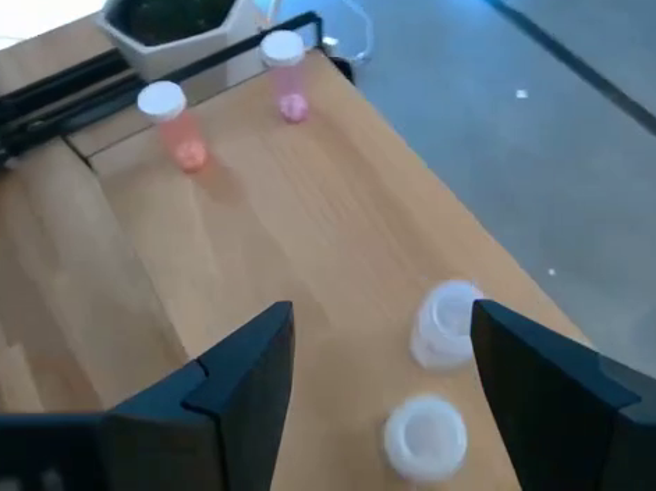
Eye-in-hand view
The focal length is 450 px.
- Homework: given the wrist camera view, must the robot's hand move up or down to point directly at the pink bottle located at x=160, y=99?
- up
- distance left right from fingers to the pink bottle located at x=160, y=99 in mm?
- left 121 mm
- I want to know how far the pink bottle located at x=160, y=99 is from the camera. I need it in mm.
- 266 mm
